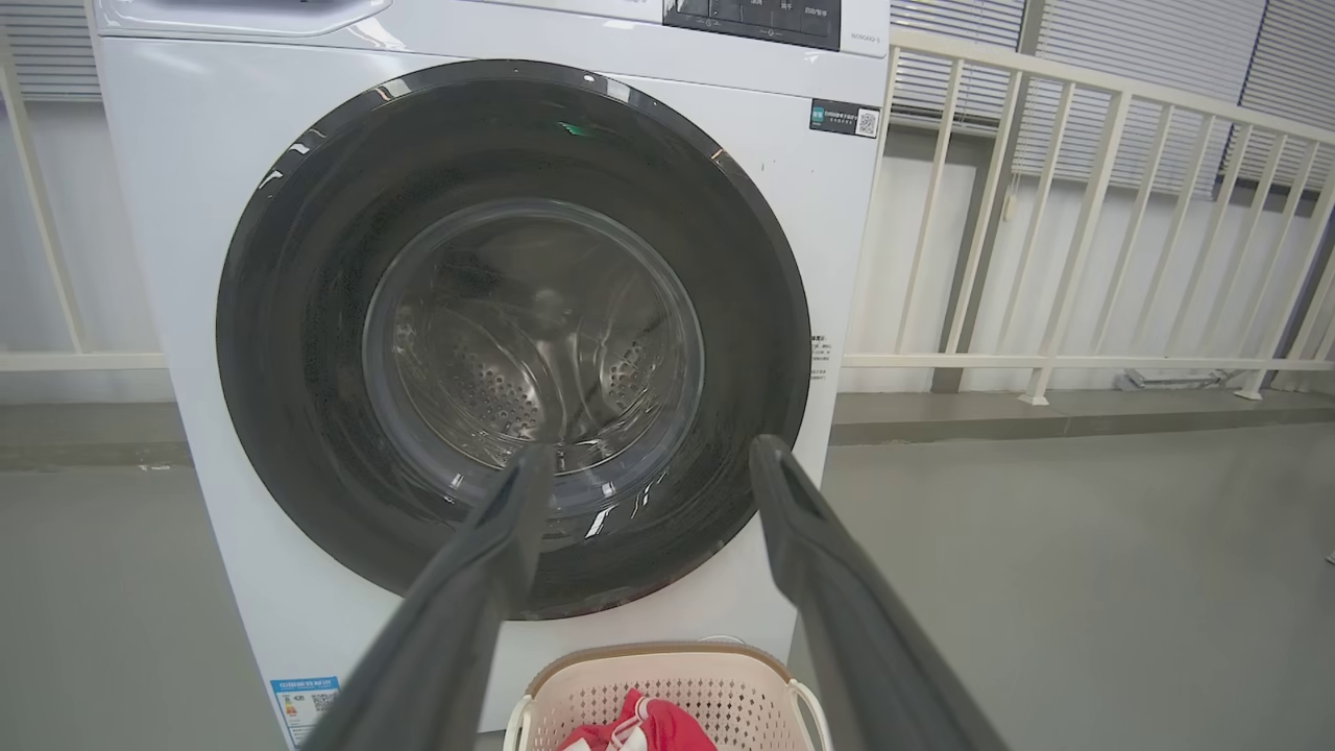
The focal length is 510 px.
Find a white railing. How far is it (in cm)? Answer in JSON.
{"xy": [1216, 332], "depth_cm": 179.5}
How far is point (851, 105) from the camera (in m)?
0.434
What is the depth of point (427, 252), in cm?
41.4
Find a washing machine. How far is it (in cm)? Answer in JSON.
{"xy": [498, 210], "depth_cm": 40.6}
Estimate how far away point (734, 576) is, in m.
0.582
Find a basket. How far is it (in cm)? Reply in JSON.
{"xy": [725, 681], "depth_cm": 59.4}
